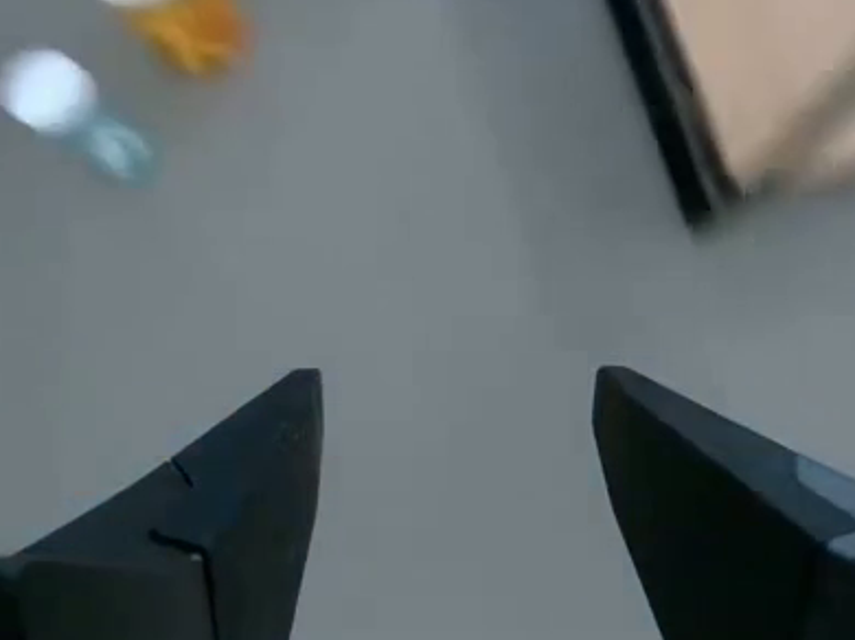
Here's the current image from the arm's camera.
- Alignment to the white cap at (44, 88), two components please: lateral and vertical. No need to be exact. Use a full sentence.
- The end effector points straight at the white cap at (44, 88) after shifting 13 centimetres to the left and 4 centimetres up.
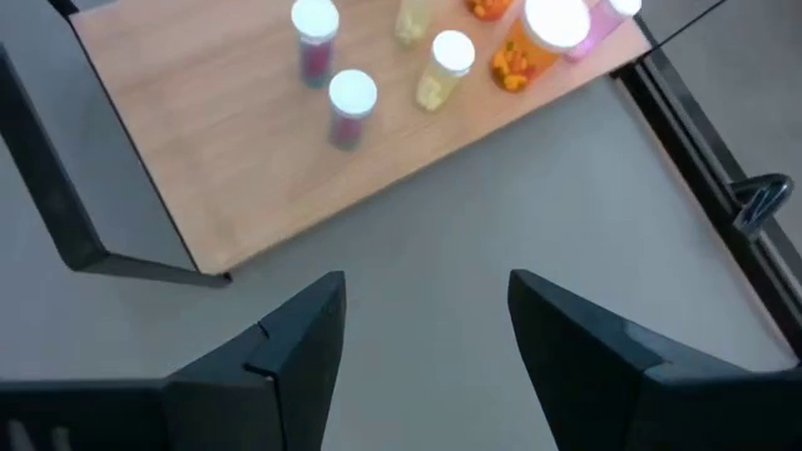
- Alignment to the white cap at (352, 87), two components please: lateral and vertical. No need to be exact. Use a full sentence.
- The end effector points straight at the white cap at (352, 87) after shifting 3 centimetres to the left and 5 centimetres up.
